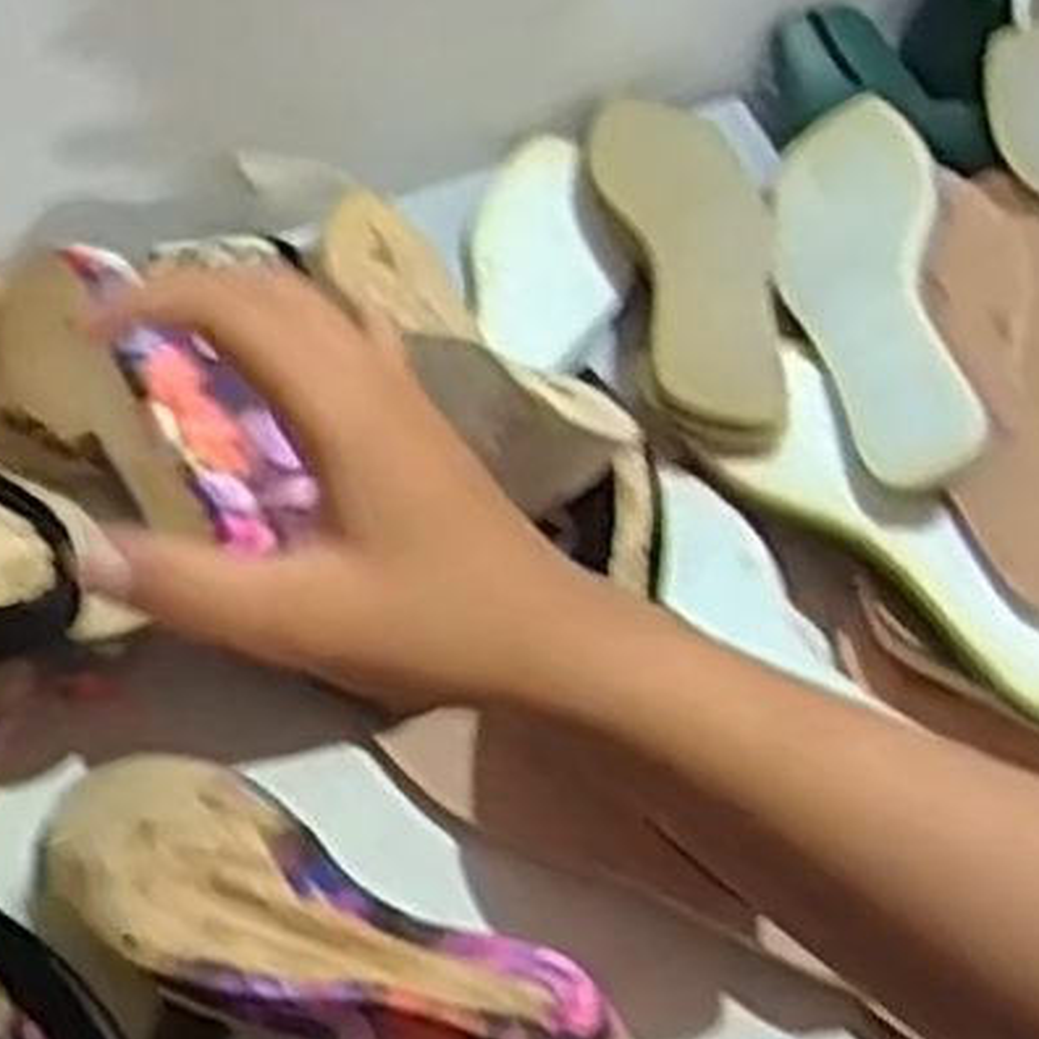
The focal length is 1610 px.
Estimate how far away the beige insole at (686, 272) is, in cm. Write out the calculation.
Edges: (642, 98), (752, 451)
True span ≈ 18.0 cm
Span in the image = √((752 − 642)² + (451 − 98)²) = 370 px
Distance from the camera = focal length × true span ÷ span in the image = 1610 × 18.0 ÷ 370 = 78.3 cm
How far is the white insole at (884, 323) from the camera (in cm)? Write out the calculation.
Edges: (836, 109), (906, 498)
True span ≈ 18.7 cm
Span in the image = √((906 − 836)² + (498 − 109)²) = 395 px
Distance from the camera = focal length × true span ÷ span in the image = 1610 × 18.7 ÷ 395 = 76.2 cm
